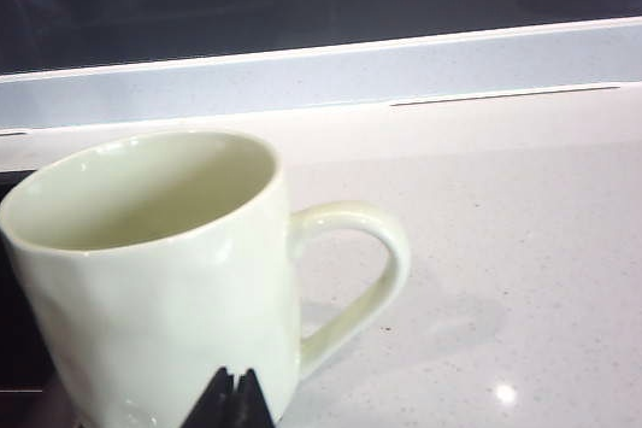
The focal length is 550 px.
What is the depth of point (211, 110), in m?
0.512
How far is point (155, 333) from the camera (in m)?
0.149
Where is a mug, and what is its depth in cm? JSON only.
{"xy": [157, 279], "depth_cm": 14.1}
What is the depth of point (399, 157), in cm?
39.5
